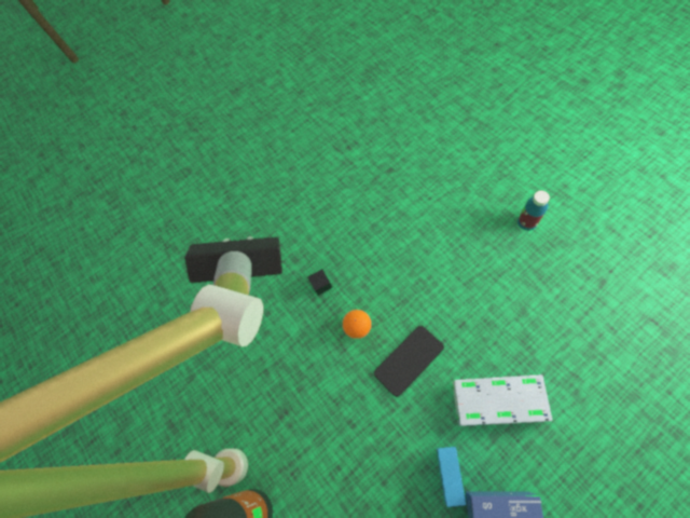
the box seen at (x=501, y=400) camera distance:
86 cm
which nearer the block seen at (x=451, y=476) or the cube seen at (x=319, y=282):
the block
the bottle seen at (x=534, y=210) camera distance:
97 cm
